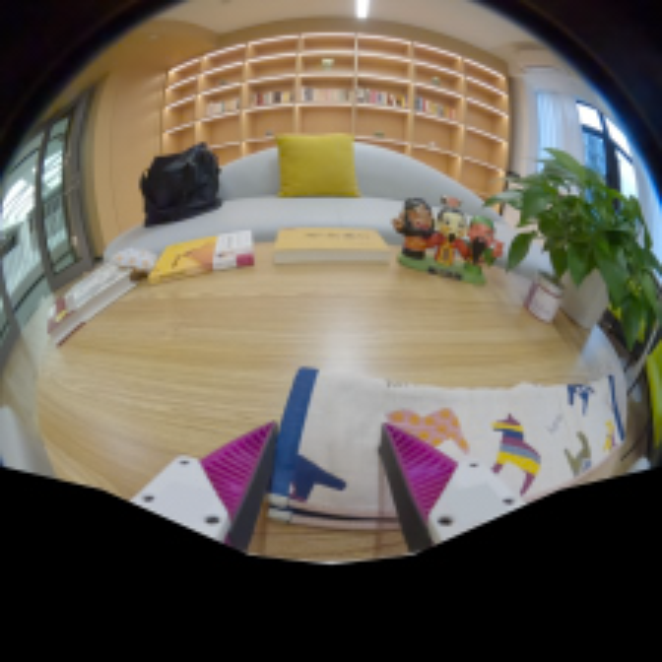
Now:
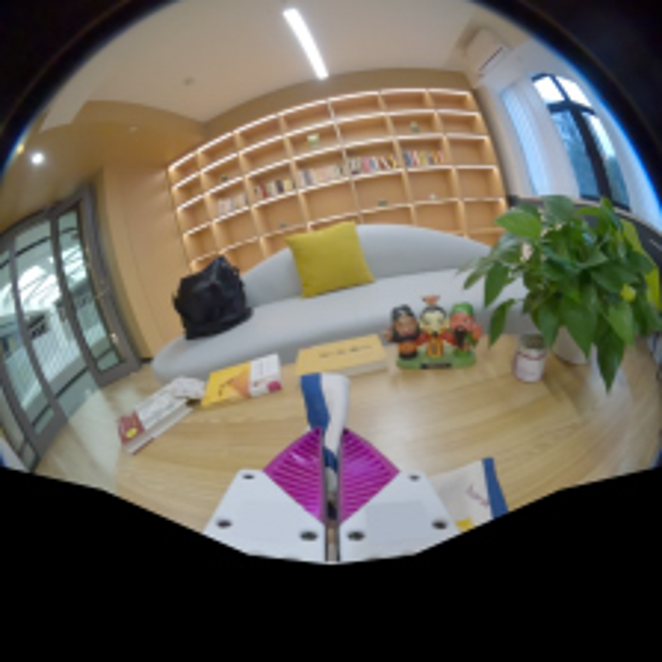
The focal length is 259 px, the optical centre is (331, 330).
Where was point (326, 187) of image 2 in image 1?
[326, 107]
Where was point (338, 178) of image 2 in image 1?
[340, 102]
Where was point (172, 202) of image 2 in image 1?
[163, 101]
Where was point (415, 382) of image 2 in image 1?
[419, 283]
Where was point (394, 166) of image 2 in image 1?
[402, 106]
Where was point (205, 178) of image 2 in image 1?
[203, 81]
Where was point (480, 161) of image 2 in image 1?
[492, 131]
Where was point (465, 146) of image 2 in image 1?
[481, 114]
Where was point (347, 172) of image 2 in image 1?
[351, 99]
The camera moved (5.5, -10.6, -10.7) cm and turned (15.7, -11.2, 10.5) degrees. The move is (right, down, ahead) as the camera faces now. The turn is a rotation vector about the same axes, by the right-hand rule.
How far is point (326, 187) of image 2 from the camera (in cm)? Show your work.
In image 1: (326, 107)
Lens distortion: too large to triangulate
Depth by eye ≈ 254.0 cm
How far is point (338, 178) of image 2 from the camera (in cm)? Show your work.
In image 1: (340, 102)
Lens distortion: too large to triangulate
Depth by eye ≈ 244.8 cm
